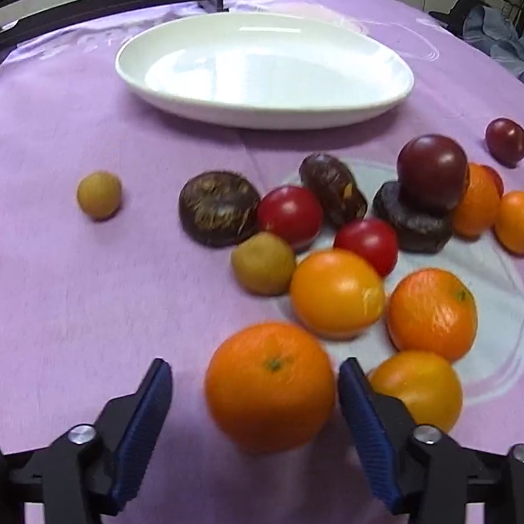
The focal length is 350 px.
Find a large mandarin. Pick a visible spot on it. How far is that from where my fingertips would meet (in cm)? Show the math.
Where the fingertips would meet: at (254, 371), depth: about 13.1 cm
Large mandarin: at (269, 386), depth: about 10.1 cm
Forward = object depth - fingertip depth = 10.1 - 13.1 = -3.0 cm
Right of the fingertips: about 0.5 cm
Down from the fingertips: about -0.3 cm
Total distance = sqrt(forward^2 + right^2 + down^2) = sqrt((-3.0)^2 + 0.5^2 + (-0.3)^2) = 3.1 cm
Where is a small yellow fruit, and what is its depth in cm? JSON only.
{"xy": [99, 195], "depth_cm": 16.8}
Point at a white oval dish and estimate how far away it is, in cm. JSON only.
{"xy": [261, 118], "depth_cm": 19.3}
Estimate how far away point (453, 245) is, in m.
0.182
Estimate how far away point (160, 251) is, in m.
0.170
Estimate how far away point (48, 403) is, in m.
0.124
